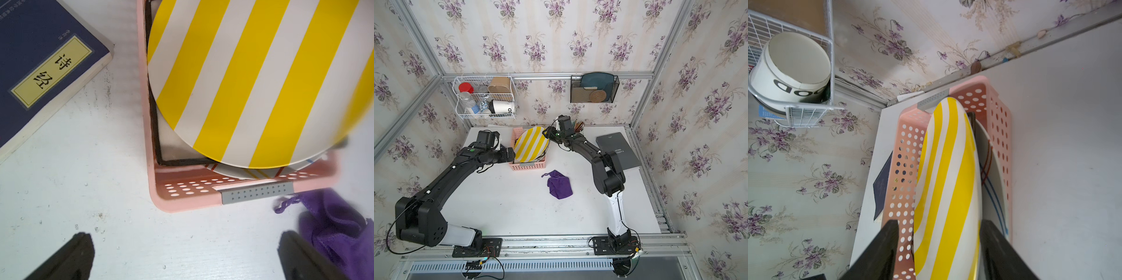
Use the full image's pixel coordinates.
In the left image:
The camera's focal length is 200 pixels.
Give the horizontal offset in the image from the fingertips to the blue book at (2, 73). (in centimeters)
20.6 left
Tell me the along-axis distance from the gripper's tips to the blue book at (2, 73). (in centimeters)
15.8
